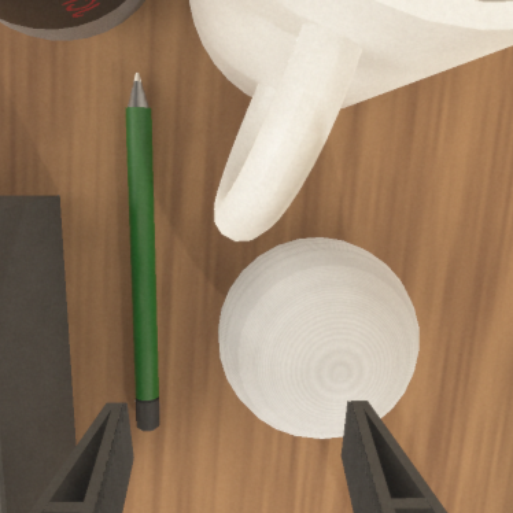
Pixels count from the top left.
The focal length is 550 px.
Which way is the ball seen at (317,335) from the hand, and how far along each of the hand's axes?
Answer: Right 0.019 m; up 0.011 m; forward 0.019 m.
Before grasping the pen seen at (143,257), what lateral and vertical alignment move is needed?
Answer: Left 0.029 m; up 0.009 m.
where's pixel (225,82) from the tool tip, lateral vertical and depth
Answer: Left 0.003 m; up 0.057 m; forward 0.090 m.
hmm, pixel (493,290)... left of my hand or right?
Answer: Right.
